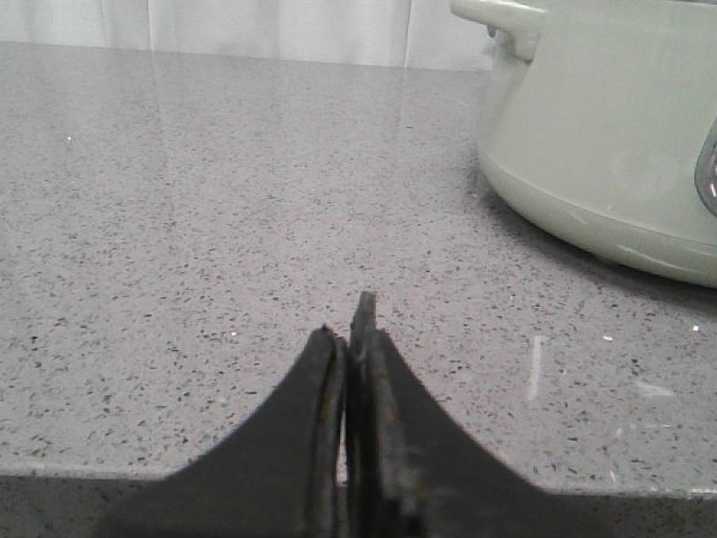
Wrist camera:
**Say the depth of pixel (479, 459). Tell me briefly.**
Roughly 7.4cm.

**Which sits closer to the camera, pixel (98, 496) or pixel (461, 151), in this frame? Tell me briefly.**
pixel (98, 496)

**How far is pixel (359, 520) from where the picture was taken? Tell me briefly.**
Close to 9.2cm.

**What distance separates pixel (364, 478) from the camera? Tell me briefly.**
Close to 9.3cm.

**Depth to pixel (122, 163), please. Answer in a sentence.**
I'd say 40.0cm.

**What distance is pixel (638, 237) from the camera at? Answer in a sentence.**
It's roughly 27.2cm from the lens.

